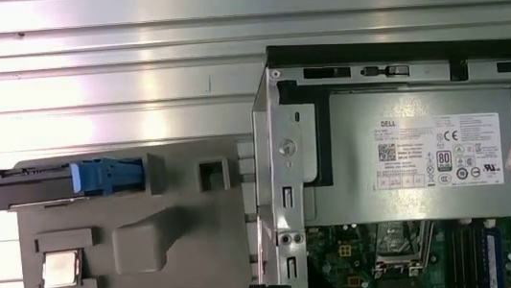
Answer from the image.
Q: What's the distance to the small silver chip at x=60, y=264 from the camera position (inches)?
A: 14.0
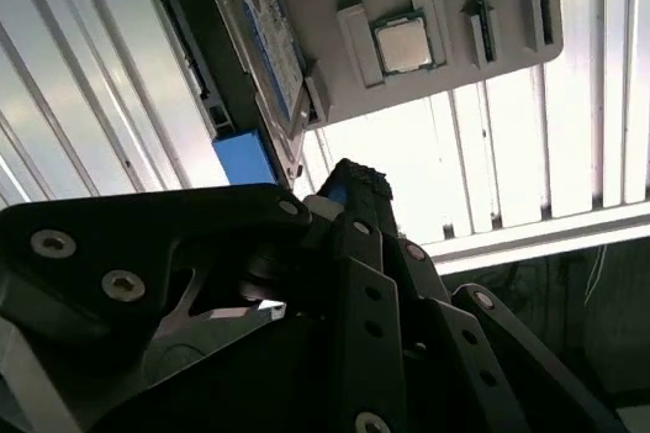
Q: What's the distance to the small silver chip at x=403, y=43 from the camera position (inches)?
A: 12.5
